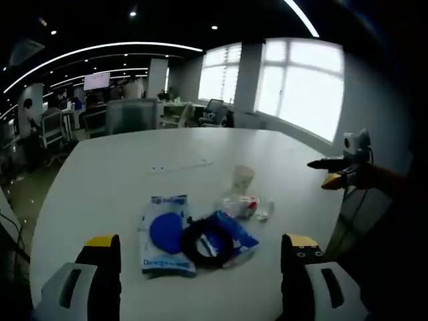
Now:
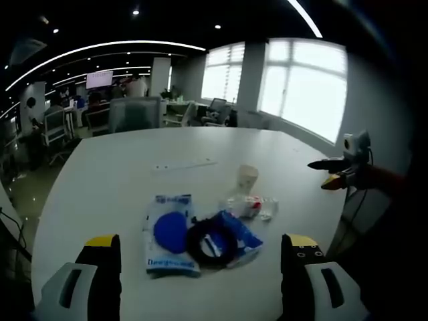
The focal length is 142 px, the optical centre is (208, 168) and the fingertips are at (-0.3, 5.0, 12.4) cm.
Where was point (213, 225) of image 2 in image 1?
[209, 225]
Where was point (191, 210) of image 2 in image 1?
[187, 211]
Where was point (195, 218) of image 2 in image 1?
[191, 218]
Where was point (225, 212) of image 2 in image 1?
[220, 212]
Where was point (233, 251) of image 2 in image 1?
[229, 251]
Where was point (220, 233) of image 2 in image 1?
[216, 233]
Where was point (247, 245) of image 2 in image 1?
[242, 244]
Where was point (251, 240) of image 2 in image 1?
[247, 240]
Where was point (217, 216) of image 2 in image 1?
[212, 216]
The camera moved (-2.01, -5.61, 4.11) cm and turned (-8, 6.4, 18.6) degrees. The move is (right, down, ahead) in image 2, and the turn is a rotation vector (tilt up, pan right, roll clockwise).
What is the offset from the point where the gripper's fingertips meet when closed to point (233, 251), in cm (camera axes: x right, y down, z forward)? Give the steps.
Same point in image 1: (229, 251)
Lens distortion: too large to triangulate
Depth by eye ≈ 26.2 cm
Right of the camera ≈ 5.4 cm
Down from the camera ≈ 17.8 cm
Offset = (right, down, depth) − fingertips = (5.4, 17.8, 26.2) − (-0.3, 5.0, 12.4) = (5.7, 12.8, 13.8) cm
Between the fingers? no
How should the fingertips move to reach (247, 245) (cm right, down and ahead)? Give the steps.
Same point in image 1: (242, 244)
Lens distortion: noticeable, but triangulation still works here
With the camera's turn undone = (242, 244) rotated by (8, -6.4, -18.6) degrees = (242, 208)
Disparity in y = 208 − 245 = -37 px
Pixels from centre = 208 − 168 = 40 px
Depth = (focal length × move down − pixels from centre × move ahead) ÷ disparity = (142 × (-5.61) − 40 × 4.11) ÷ (-37) = (-796.62 − 164.4) ÷ (-37) = -961.02 ÷ (-37) = 26.0 cm
Right of the camera ≈ 8.3 cm
Down from the camera ≈ 16.2 cm
Offset = (right, down, depth) − fingertips = (8.3, 16.2, 26.0) − (-0.3, 5.0, 12.4) = (8.6, 11.2, 13.6) cm
Between the fingers? no
